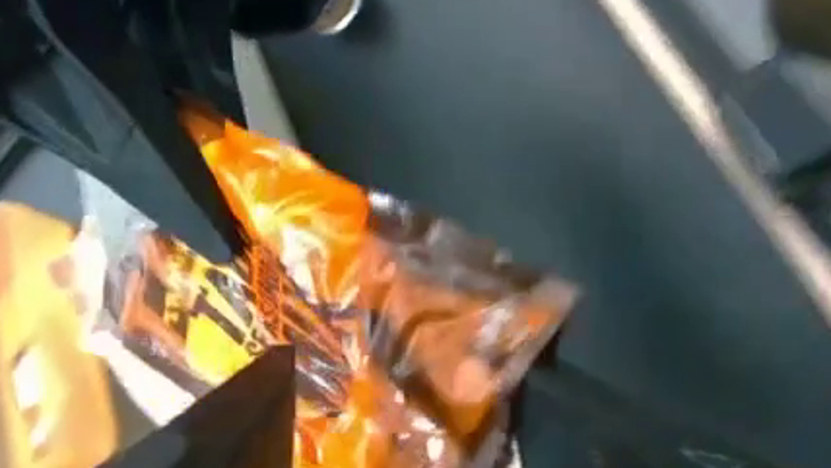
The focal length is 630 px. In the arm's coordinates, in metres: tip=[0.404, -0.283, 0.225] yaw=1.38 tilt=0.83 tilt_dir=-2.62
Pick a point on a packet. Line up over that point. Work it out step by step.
Packet: at (362, 333)
Where the gripper would land: (413, 370)
Error right in the picture ≈ -0.010 m
Error up in the picture ≈ 0.007 m
Picture right, in the arm's axes = (cos(yaw), sin(yaw)) = (cos(1.38), sin(1.38)) = (0.190, 0.982)
Picture up, in the arm's axes = (-sin(yaw), cos(yaw)) = (-0.982, 0.190)
Move = error right · picture right + error up · picture up = -0.010 · (0.190, 0.982) + 0.007 · (-0.982, 0.190) = (-0.009, -0.008) m
Target = tip + move = (0.404, -0.283) + (-0.009, -0.008) = (0.395, -0.291) m
Distance to move = √((-0.009)² + (-0.008)²) = 0.012 m
Lined up before moving (within 0.02 m)? 0.012 < 0.02, so yes
